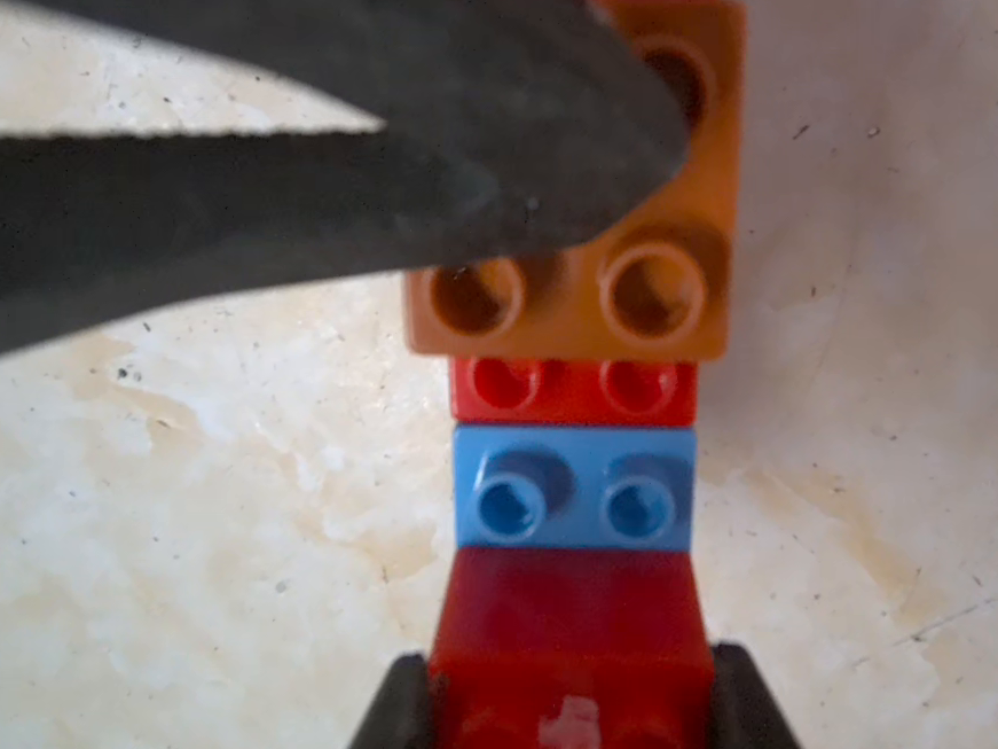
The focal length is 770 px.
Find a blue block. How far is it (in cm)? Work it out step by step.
Location: (549, 485)
Edge pixels: (572, 548), (575, 427)
Size in pixels = sqrt((575 - 572)^2 + (548 - 427)^2) = 121 px
Real size ≈ 1.5 cm
Depth = focal length * real size / size in pixels = 770 * 1.5 / 121 = 9.5 cm
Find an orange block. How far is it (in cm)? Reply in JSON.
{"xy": [626, 295], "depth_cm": 7.7}
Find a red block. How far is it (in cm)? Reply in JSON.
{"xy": [572, 662], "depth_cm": 8.4}
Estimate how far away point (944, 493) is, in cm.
18.3
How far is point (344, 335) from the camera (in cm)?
18.0
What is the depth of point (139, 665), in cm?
20.5
